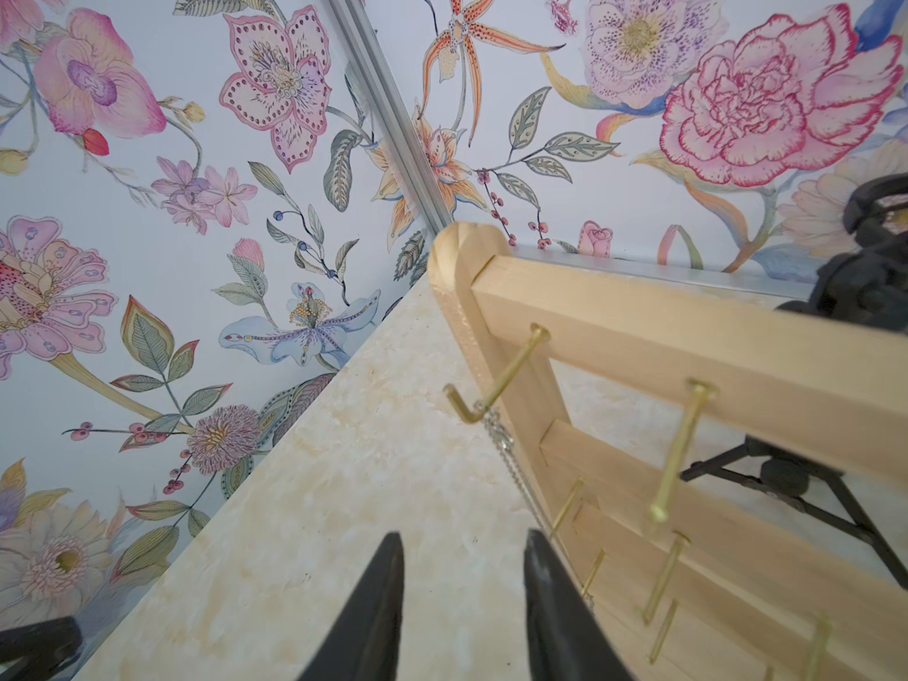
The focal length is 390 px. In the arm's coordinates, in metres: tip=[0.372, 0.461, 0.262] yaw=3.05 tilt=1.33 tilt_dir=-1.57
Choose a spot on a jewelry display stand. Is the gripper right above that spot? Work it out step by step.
Jewelry display stand: at (641, 327)
Going straight down, the gripper lands: below the image
Error right in the image ≈ 0.052 m
Error up in the image ≈ 0.027 m
Image right, in the arm's axes = (cos(yaw), sin(yaw)) = (cos(3.05), sin(3.05)) = (-0.996, 0.091)
Image up, in the arm's axes = (-sin(yaw), cos(yaw)) = (-0.091, -0.996)
Move = error right * image right + error up * image up = 0.052 * (-0.996, 0.091) + 0.027 * (-0.091, -0.996) = (-0.054, -0.022) m
Goal = tip + move = (0.372, 0.461) + (-0.054, -0.022) = (0.318, 0.439) m
Length of the move = sqrt((-0.054)^2 + (-0.022)^2) = 0.058 m
Lined up (within 0.02 m)? 0.058 >= 0.02, so no
